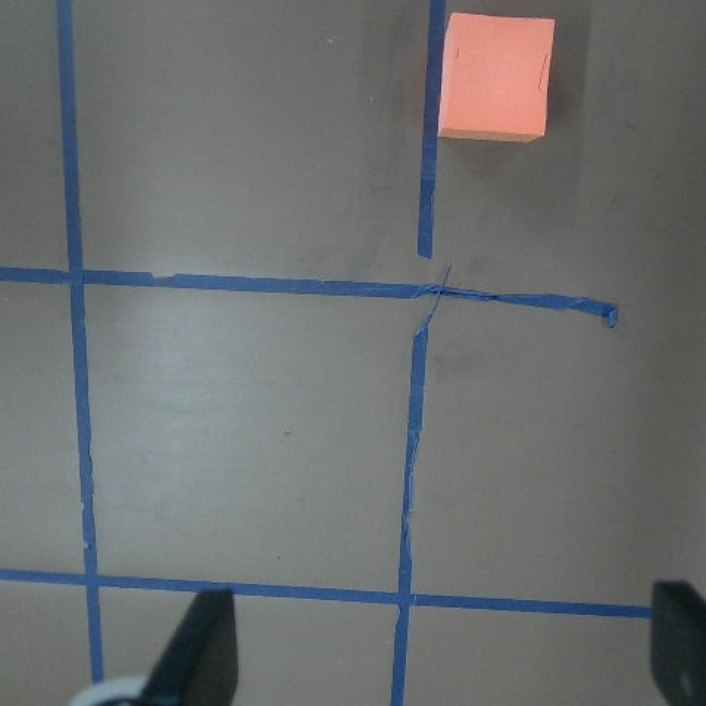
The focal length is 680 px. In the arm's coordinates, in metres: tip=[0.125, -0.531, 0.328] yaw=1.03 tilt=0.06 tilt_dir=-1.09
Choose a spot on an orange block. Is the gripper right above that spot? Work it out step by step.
Orange block: at (497, 58)
Where the gripper would land: (422, 365)
Error right in the image ≈ 0.045 m
Error up in the image ≈ 0.187 m
Image right, in the arm's axes = (cos(yaw), sin(yaw)) = (cos(1.03), sin(1.03)) = (0.515, 0.857)
Image up, in the arm's axes = (-sin(yaw), cos(yaw)) = (-0.857, 0.515)
Move = error right * image right + error up * image up = 0.045 * (0.515, 0.857) + 0.187 * (-0.857, 0.515) = (-0.137, 0.135) m
New position = tip + move = (0.125, -0.531) + (-0.137, 0.135) = (-0.012, -0.396) m
Distance to move = sqrt((-0.137)^2 + 0.135^2) = 0.192 m
Lined up (within 0.02 m)? 0.192 >= 0.02, so no
